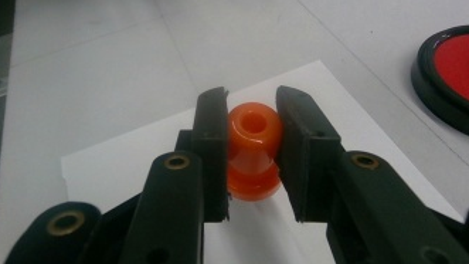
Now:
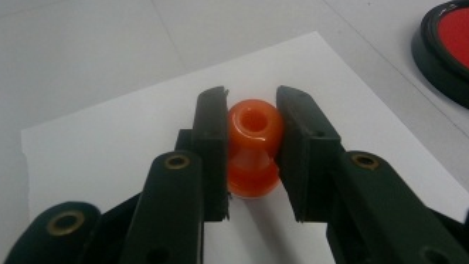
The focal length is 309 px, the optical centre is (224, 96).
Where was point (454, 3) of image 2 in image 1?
[450, 31]
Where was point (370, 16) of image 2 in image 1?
[372, 44]
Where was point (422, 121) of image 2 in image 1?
[419, 145]
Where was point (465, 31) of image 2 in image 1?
[461, 59]
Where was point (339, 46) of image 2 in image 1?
[341, 74]
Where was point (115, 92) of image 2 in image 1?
[140, 122]
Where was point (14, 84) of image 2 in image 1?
[56, 116]
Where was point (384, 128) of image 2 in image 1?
[382, 152]
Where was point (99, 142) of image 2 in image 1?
[127, 167]
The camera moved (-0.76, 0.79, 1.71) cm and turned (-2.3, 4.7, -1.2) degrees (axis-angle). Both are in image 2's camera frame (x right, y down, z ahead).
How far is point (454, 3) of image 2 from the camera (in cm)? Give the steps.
Same point in image 1: (450, 31)
Lens distortion: small
Corrected for the turn = (450, 31) rotated by (2.3, -4.7, 1.2) degrees = (416, 26)
Disparity in x = 416 - 454 = -38 px
Pixels from centre = 416 - 224 = 192 px
Depth = (focal length · move right - pixels from centre · move ahead) / disparity = (309 · (-0.76) - 192 · 1.71) / (-38) = (-234.84 - 328.32) / (-38) = -563.16 / (-38) = 14.8 cm
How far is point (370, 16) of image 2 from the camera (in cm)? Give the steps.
Same point in image 1: (372, 44)
Lens distortion: small
Corrected for the turn = (372, 44) rotated by (2.3, -4.7, 1.2) degrees = (344, 36)
Disparity in x = 344 - 370 = -26 px
Pixels from centre = 344 - 224 = 120 px
Depth = (focal length · move right - pixels from centre · move ahead) / disparity = (309 · (-0.76) - 120 · 1.71) / (-26) = (-234.84 - 205.2) / (-26) = -440.04 / (-26) = 16.9 cm
